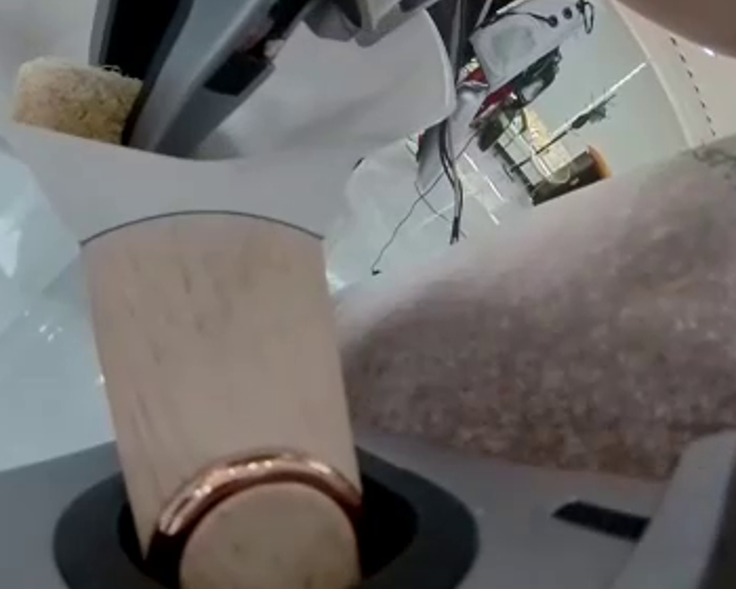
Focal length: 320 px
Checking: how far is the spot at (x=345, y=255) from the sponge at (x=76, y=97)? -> 1.41 meters
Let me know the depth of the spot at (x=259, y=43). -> 0.10 meters
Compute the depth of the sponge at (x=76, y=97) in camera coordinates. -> 0.07 meters
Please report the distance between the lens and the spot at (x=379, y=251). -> 1.67 meters
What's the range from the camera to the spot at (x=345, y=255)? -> 1.48 meters
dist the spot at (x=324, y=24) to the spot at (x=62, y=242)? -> 0.28 meters
